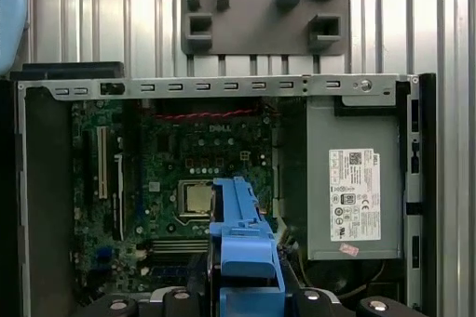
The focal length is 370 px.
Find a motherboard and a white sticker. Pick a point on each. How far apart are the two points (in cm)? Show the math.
Motherboard: pixel (149, 160), depth ≈ 45.0 cm
White sticker: pixel (354, 167), depth ≈ 30.8 cm
Offset in the image plane ≈ 19.6 cm
Depth offset = 45.0 − 30.8 = 14.2 cm
Total distance = √(offset in the image plane² + depth offset²) = √(19.6² + 14.2²) = 24.2 cm
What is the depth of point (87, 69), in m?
0.32
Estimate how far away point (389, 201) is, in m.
0.31
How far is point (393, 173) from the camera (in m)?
0.31
